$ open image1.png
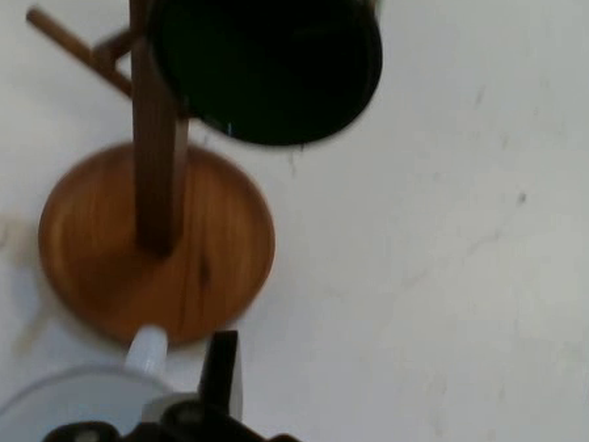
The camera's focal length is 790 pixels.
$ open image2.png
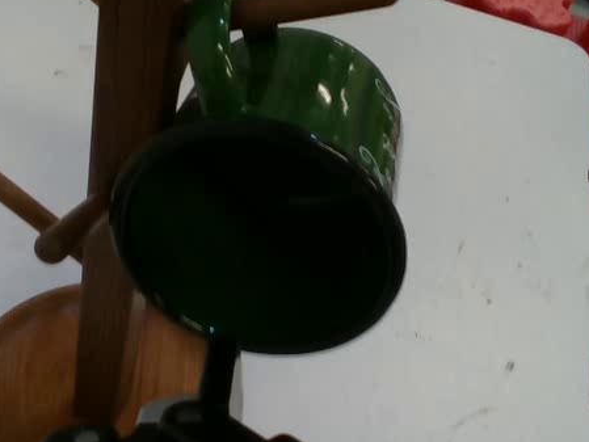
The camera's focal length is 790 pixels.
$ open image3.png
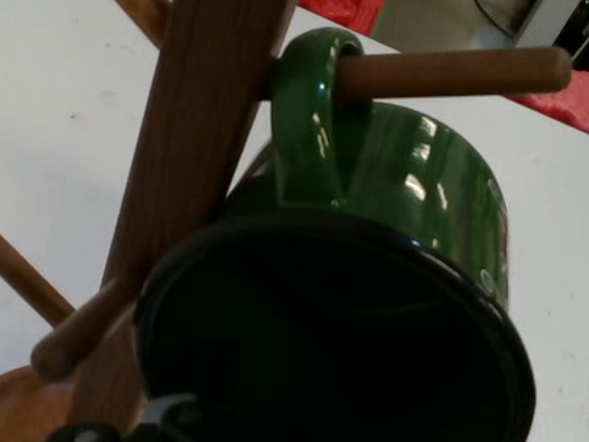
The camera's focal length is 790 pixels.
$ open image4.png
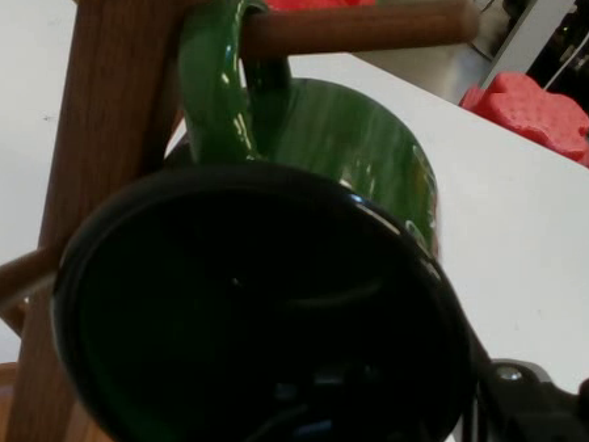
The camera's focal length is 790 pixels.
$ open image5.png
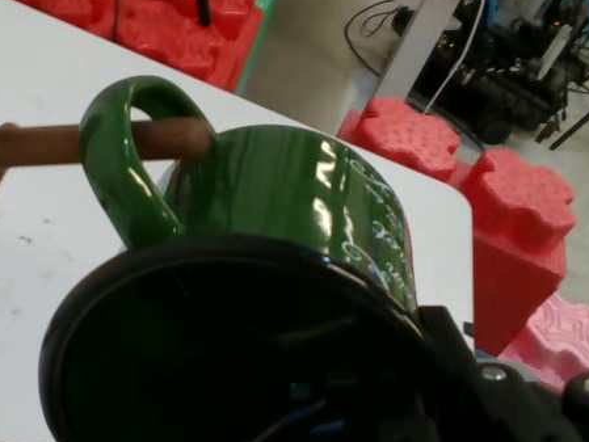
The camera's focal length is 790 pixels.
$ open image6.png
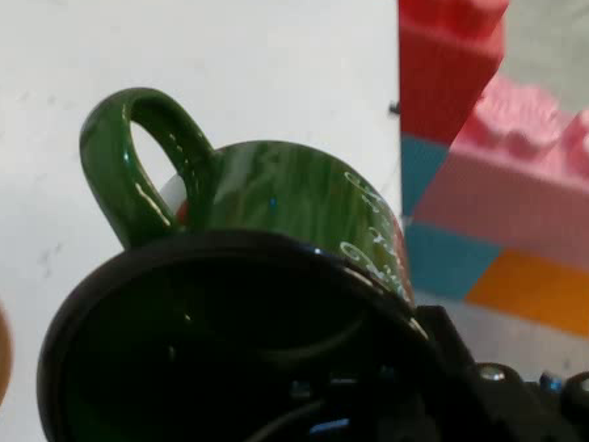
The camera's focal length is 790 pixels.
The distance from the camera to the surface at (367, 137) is 25.1 inches.
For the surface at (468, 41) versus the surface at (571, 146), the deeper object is the surface at (571, 146).
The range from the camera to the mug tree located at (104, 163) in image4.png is 7.6 inches.
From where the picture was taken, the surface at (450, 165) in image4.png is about 26.6 inches away.
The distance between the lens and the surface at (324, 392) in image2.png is 18.6 inches.
